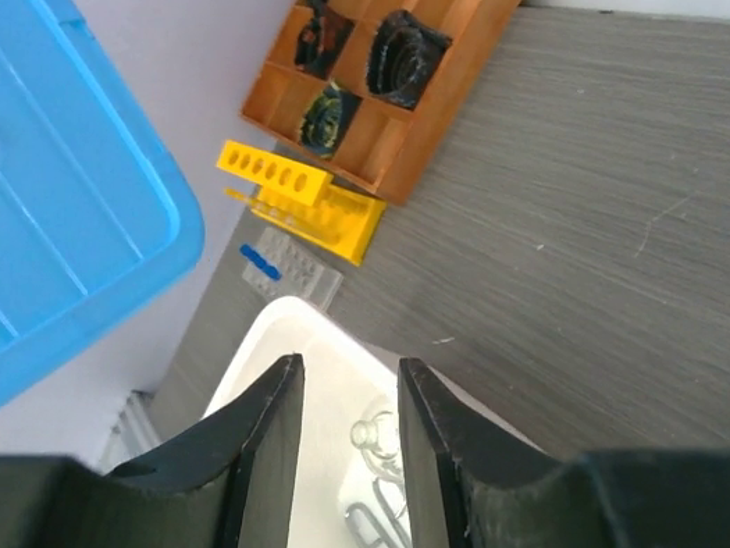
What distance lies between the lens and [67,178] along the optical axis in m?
0.29

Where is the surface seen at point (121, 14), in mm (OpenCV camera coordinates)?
(-303, -322, 686)

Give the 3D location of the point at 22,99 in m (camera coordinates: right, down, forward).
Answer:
(-0.181, -0.092, 0.289)

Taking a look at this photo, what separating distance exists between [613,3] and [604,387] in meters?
0.34

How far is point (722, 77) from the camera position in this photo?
0.41 metres

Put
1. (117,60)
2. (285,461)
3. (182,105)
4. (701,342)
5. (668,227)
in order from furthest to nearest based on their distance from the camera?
1. (182,105)
2. (117,60)
3. (668,227)
4. (701,342)
5. (285,461)

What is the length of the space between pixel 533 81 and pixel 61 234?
439mm

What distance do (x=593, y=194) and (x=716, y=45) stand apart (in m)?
0.14

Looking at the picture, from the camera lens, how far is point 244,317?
0.75m

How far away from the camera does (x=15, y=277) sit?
9.99 inches

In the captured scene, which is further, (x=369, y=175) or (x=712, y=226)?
(x=369, y=175)

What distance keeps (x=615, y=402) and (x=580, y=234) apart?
0.459 ft

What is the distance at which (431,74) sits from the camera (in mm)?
559

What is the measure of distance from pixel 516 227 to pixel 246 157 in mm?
356

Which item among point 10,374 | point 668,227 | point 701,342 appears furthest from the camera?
point 668,227

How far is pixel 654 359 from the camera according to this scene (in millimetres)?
392

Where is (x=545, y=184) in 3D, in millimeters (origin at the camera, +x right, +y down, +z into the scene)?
(161, -79, 491)

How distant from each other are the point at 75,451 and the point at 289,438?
94.0 cm

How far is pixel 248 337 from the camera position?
0.43 meters

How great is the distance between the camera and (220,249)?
0.89m

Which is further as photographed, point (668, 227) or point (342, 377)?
point (342, 377)

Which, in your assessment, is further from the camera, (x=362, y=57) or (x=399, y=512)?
(x=362, y=57)

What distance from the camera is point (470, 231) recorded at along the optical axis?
0.53 meters
